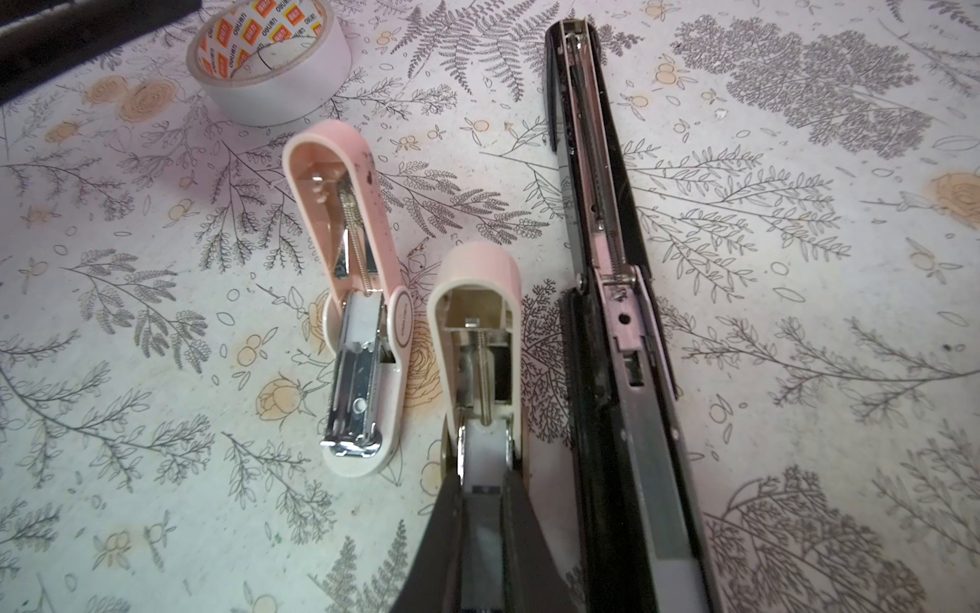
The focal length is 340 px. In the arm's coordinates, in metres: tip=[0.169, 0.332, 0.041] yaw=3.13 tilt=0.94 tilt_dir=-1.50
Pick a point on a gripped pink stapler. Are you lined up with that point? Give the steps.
Gripped pink stapler: pixel (480, 266)
Going straight down, the gripper lands at: (482, 493)
Gap right in the picture ≈ 0.005 m
Gap up in the picture ≈ 0.043 m
Picture right, in the arm's axes = (cos(yaw), sin(yaw)) = (cos(3.13), sin(3.13)) = (-1.000, 0.012)
Picture up, in the arm's axes = (-sin(yaw), cos(yaw)) = (-0.012, -1.000)
Move = gap right × picture right + gap up × picture up = 0.005 × (-1.000, 0.012) + 0.043 × (-0.012, -1.000) = (-0.006, -0.043) m
Target = tip + move = (0.169, 0.332) + (-0.006, -0.043) = (0.163, 0.289) m
Length of the move = √((-0.006)² + (-0.043)²) = 0.043 m
Lined up (within 0.02 m)? 0.043 ≥ 0.02, so no
